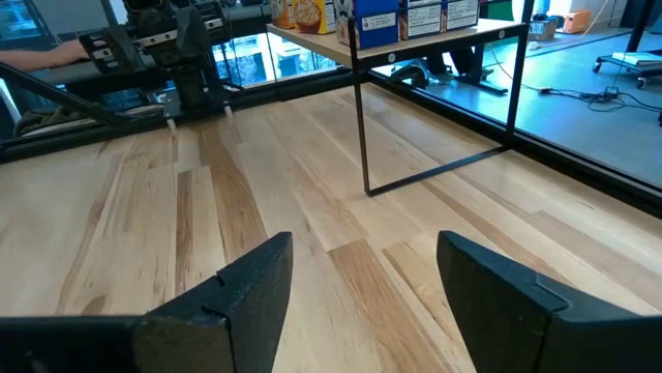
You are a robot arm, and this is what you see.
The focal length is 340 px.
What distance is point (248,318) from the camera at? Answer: 3in
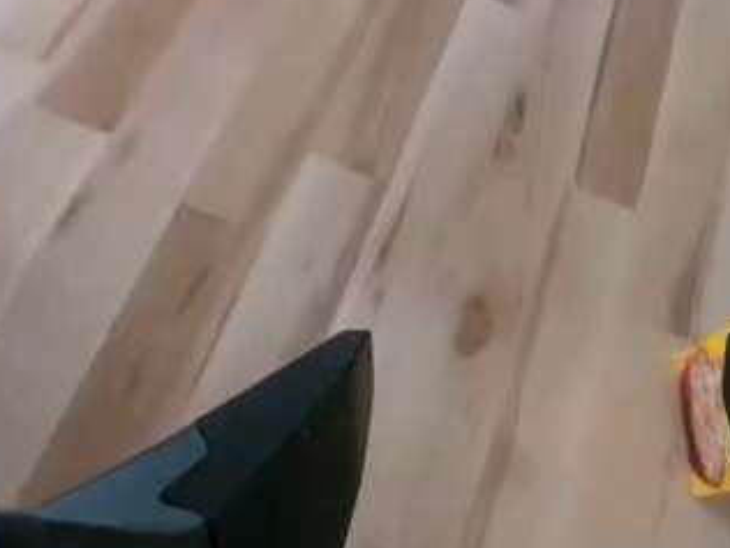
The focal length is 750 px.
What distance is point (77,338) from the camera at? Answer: 14in
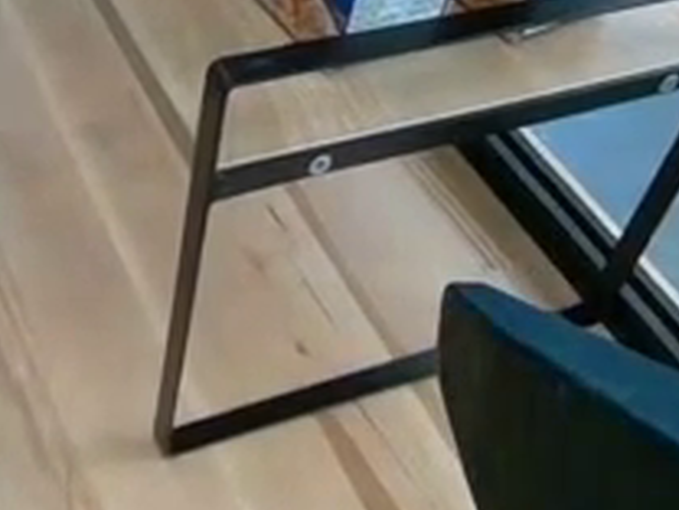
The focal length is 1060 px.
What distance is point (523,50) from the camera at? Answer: 14in
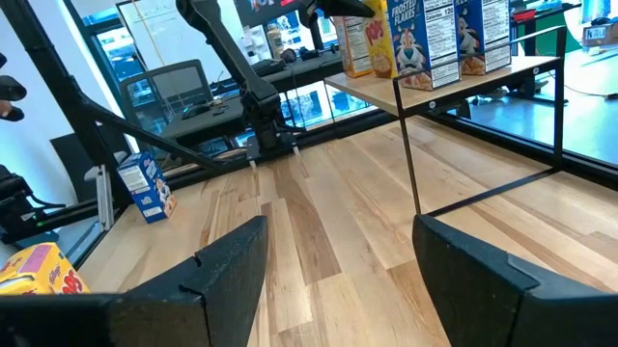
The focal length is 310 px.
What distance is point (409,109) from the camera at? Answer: 13in
